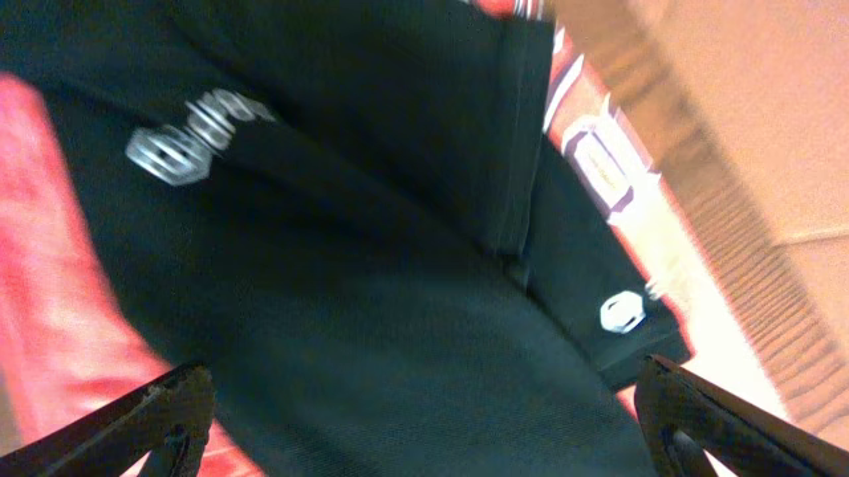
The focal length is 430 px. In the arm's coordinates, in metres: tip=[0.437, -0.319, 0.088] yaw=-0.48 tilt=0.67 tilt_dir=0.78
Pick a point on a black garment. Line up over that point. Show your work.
Black garment: at (360, 292)
Spot straight below the gripper: (376, 364)
Error right in the picture ~ -0.007 m
Error up in the picture ~ 0.028 m
Picture right, in the arm's axes = (cos(yaw), sin(yaw)) = (cos(-0.48), sin(-0.48)) = (0.887, -0.462)
Picture up, in the arm's axes = (-sin(yaw), cos(yaw)) = (0.462, 0.887)
Move = error right * picture right + error up * picture up = -0.007 * (0.887, -0.462) + 0.028 * (0.462, 0.887) = (0.007, 0.028) m
Target = tip + move = (0.437, -0.319) + (0.007, 0.028) = (0.444, -0.291) m
Length of the move = sqrt(0.007**2 + 0.028**2) = 0.029 m
Lined up already (within 0.02 m)? 0.029 >= 0.02, so no
